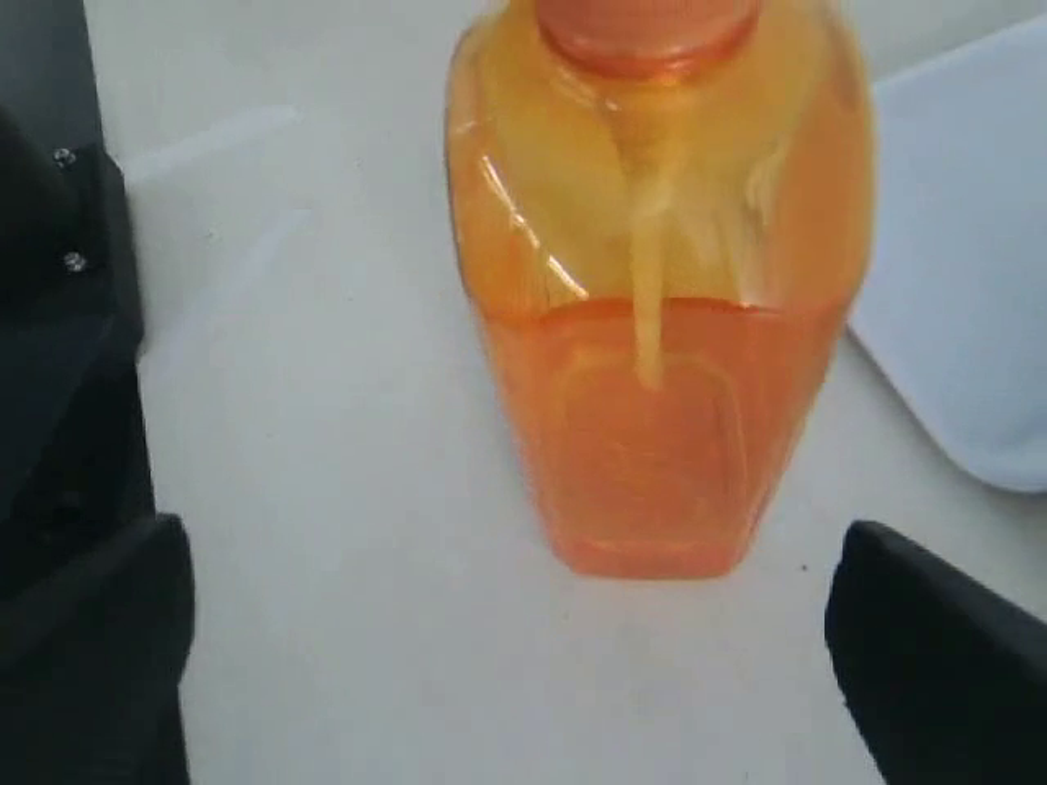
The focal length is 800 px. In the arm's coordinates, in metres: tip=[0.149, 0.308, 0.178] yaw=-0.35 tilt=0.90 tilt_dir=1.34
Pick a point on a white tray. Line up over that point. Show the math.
White tray: at (951, 318)
Going straight down, the gripper lands at: (582, 721)
Offset right in the picture ≈ 0.155 m
Offset up in the picture ≈ 0.152 m
Picture right, in the arm's axes = (cos(yaw), sin(yaw)) = (cos(-0.35), sin(-0.35)) = (0.939, -0.343)
Picture up, in the arm's axes = (-sin(yaw), cos(yaw)) = (0.343, 0.939)
Move = offset right × picture right + offset up × picture up = 0.155 × (0.939, -0.343) + 0.152 × (0.343, 0.939) = (0.198, 0.090) m
Target = tip + move = (0.149, 0.308) + (0.198, 0.090) = (0.347, 0.398) m
Length of the move = √(0.198² + 0.090²) = 0.217 m
Already lined up (within 0.02 m)? 0.217 ≥ 0.02, so no
